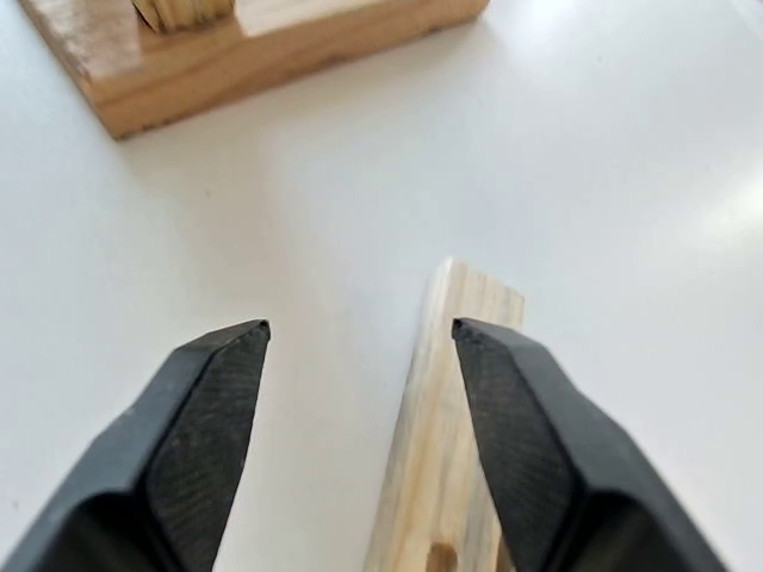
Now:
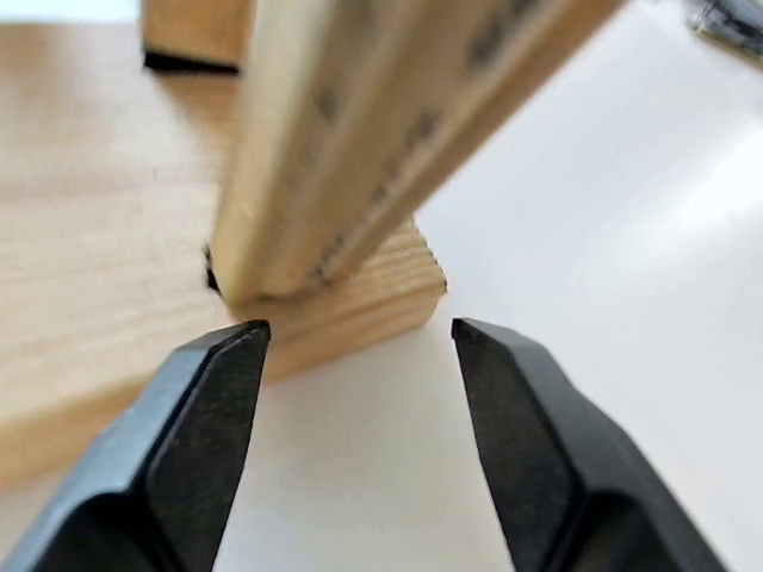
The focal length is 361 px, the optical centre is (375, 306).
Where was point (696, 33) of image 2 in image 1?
out of view
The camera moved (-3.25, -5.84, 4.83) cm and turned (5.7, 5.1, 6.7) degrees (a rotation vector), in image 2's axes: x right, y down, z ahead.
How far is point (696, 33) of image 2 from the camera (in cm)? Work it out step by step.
Match in image 1: out of view, so can't triangulate
Depth by eye ~ 41.8 cm
